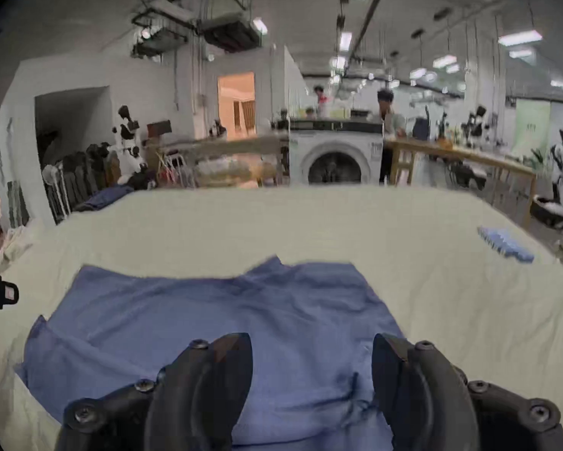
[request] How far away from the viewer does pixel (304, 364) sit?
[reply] Estimated at 22.7 centimeters.
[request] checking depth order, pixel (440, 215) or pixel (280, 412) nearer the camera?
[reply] Pixel (280, 412).
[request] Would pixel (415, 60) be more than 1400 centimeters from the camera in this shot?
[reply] no
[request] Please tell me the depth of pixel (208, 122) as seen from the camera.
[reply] That's 598.1 centimeters.
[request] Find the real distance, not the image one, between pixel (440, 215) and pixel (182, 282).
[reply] Approximately 71.5 centimeters.
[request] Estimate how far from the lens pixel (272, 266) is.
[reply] Its depth is about 33.9 centimeters.
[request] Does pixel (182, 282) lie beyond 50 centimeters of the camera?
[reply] no
